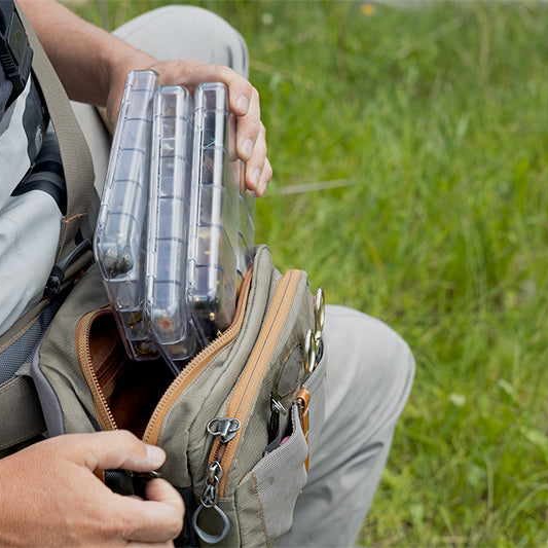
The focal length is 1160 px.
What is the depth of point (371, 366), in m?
0.943
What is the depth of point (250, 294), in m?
0.803
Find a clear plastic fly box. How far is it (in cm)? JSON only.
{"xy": [129, 215], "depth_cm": 74.4}
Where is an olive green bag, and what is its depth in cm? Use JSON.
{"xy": [207, 402], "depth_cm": 73.7}
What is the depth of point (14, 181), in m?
0.781
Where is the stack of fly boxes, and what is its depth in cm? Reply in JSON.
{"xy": [174, 219], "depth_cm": 76.2}
